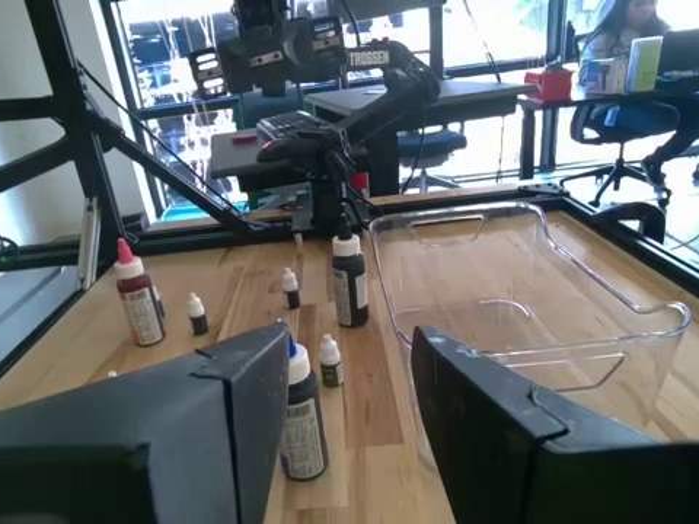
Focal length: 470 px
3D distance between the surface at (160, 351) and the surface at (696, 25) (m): 2.94
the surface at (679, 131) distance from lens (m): 2.79
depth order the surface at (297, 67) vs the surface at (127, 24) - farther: surface at (127, 24)
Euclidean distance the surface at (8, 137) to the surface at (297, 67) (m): 3.28
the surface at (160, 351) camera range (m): 0.49
